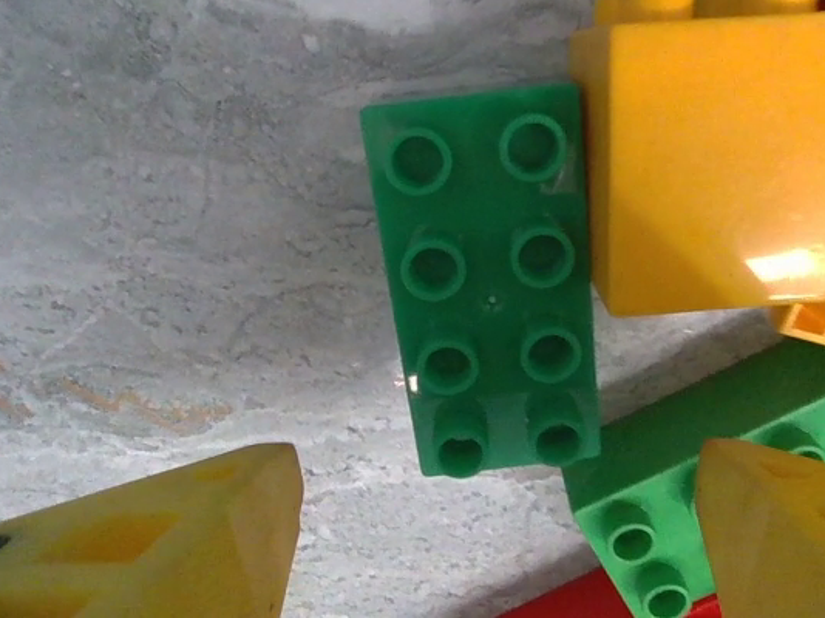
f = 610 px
1. please estimate depth for the orange-yellow brick @ (722, 93)
Give it in inches.
about 2.9 inches
2. how wide would u say the green brick @ (478, 186) is
Give it in inches.
about 1.2 inches
3. distance camera the green brick @ (478, 186)
Give it in inches.
about 3.5 inches
